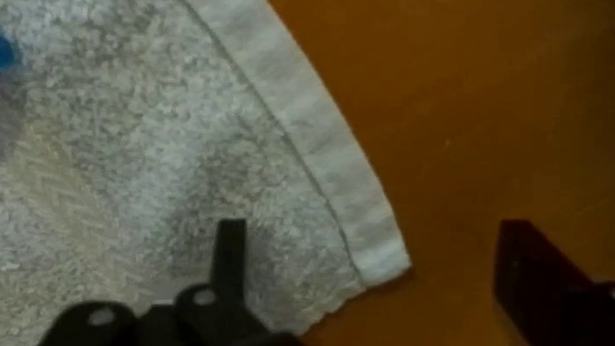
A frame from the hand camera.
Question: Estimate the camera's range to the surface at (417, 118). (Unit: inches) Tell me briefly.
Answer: Estimated at 6.5 inches.

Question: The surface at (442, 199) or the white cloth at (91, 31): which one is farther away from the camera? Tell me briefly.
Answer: The surface at (442, 199), by depth.

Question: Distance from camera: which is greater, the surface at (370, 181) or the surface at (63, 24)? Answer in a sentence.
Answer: My answer is the surface at (370, 181).

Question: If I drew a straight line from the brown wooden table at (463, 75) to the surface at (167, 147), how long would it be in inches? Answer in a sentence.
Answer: It's about 3.0 inches.

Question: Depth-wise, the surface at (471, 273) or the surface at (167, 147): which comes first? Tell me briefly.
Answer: Going with the surface at (167, 147).

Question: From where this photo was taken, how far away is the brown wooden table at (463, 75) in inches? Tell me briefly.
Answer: About 6.4 inches.

